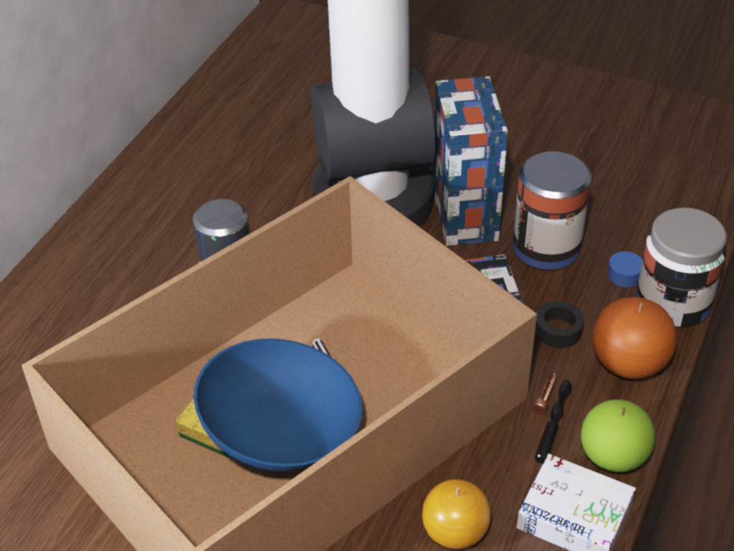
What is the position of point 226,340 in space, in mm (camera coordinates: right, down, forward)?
(-143, 66, 1235)

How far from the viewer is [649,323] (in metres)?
1.150

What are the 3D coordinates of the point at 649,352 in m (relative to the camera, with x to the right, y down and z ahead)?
(0.268, 0.073, 1.147)

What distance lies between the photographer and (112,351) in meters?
1.125

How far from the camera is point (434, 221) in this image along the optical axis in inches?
53.71

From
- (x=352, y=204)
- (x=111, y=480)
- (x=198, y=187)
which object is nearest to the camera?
(x=111, y=480)

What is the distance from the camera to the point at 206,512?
109.0 cm

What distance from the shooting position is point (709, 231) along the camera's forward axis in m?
1.195

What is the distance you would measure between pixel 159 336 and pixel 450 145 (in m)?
0.350

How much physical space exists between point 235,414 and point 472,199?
1.163ft

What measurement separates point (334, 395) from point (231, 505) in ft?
0.462

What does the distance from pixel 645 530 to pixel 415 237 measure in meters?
1.034

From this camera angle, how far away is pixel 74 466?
1.100m

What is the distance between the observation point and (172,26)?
5.035 ft

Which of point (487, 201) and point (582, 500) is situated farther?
point (487, 201)

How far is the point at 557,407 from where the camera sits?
1161 millimetres

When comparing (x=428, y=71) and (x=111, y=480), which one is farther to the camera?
(x=428, y=71)
